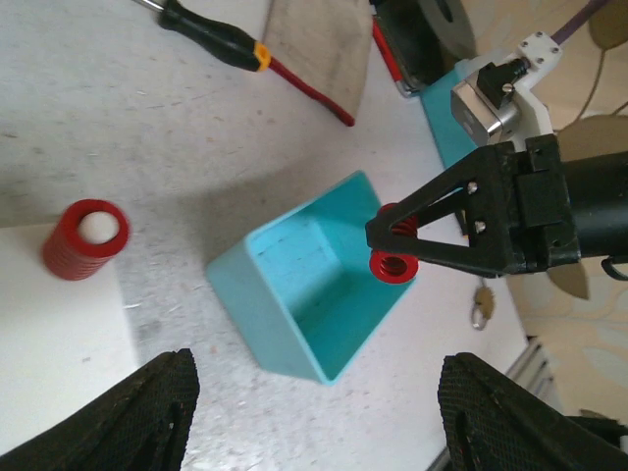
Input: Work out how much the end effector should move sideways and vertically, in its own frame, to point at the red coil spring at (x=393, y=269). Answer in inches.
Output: right by 1.6 and down by 1.6
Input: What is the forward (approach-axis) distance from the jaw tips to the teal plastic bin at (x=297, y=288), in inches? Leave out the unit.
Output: 8.3
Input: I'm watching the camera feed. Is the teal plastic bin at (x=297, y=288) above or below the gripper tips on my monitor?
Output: above
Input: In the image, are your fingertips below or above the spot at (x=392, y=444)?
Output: above
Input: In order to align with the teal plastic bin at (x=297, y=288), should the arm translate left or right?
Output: left
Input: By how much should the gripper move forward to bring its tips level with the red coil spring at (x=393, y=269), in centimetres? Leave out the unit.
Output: 12.6
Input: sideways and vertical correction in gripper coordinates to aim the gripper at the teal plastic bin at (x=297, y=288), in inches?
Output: left by 0.9 and down by 4.3
